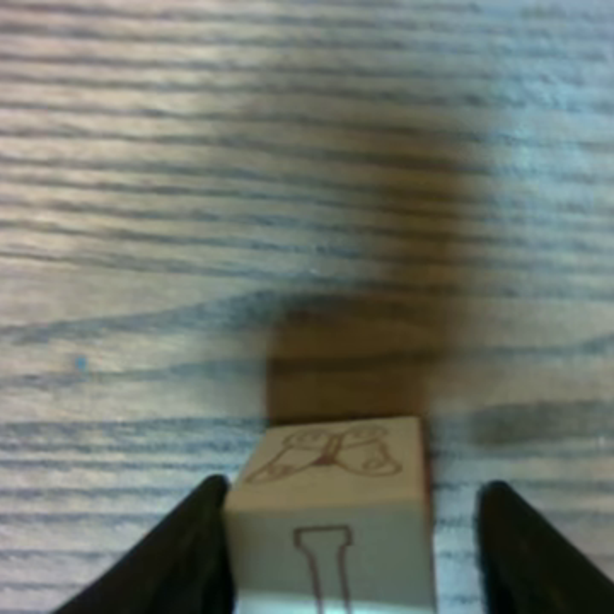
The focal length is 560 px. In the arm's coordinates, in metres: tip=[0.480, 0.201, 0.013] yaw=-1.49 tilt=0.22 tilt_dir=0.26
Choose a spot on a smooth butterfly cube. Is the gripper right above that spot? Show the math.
Smooth butterfly cube: at (328, 519)
Where the gripper would land: (369, 507)
Offset right in the picture ≈ -0.005 m
Offset up in the picture ≈ 0.007 m (measured in the arm's xy plane; from this camera angle, the point appears below the landing spot)
Picture right, in the arm's axes = (cos(yaw), sin(yaw)) = (cos(-1.49), sin(-1.49)) = (0.081, -0.997)
Picture up, in the arm's axes = (-sin(yaw), cos(yaw)) = (0.997, 0.081)
Move = offset right × picture right + offset up × picture up = -0.005 × (0.081, -0.997) + 0.007 × (0.997, 0.081) = (0.007, 0.006) m
Goal = tip + move = (0.480, 0.201) + (0.007, 0.006) = (0.487, 0.207) m
Length of the move = √(0.007² + 0.006²) = 0.009 m
Lined up (within 0.02 m)? 0.009 < 0.02, so yes
